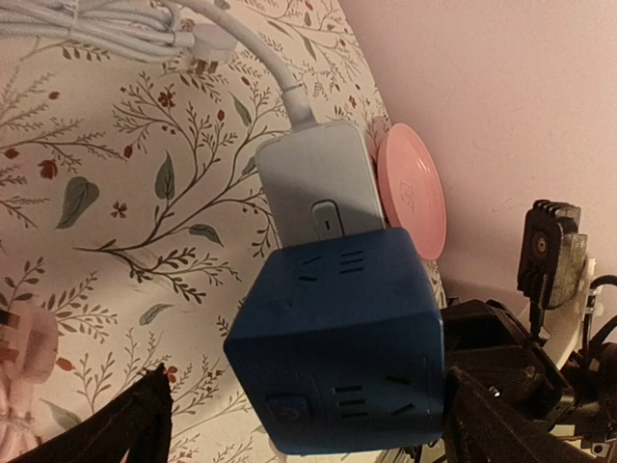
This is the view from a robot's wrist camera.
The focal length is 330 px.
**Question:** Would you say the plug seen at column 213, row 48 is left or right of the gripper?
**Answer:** Left for the plug seen at column 213, row 48.

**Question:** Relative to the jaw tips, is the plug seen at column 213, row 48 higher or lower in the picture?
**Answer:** In the picture, the plug seen at column 213, row 48 appears higher than the jaw tips.

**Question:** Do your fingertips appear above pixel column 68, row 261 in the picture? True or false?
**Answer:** False.

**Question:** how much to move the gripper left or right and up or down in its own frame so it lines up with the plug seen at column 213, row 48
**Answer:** You'd move 76 millimeters left and 117 millimeters up.

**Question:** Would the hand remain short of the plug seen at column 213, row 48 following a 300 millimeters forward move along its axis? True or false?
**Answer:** false

